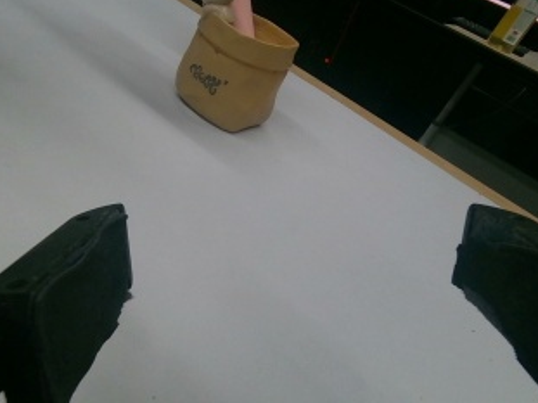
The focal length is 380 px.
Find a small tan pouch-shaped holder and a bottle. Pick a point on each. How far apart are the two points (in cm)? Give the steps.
Small tan pouch-shaped holder: at (234, 66), depth ≈ 27.3 cm
Bottle: at (521, 16), depth ≈ 107.6 cm
Offset across the image ≈ 87.7 cm
Depth offset = 107.6 - 27.3 = 80.3 cm
Straight-line distance = sqrt(offset across the image^2 + depth offset^2) = sqrt(87.7^2 + 80.3^2) = 118.9 cm
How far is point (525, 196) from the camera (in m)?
1.515
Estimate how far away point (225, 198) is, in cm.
23.8
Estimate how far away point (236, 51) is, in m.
0.266
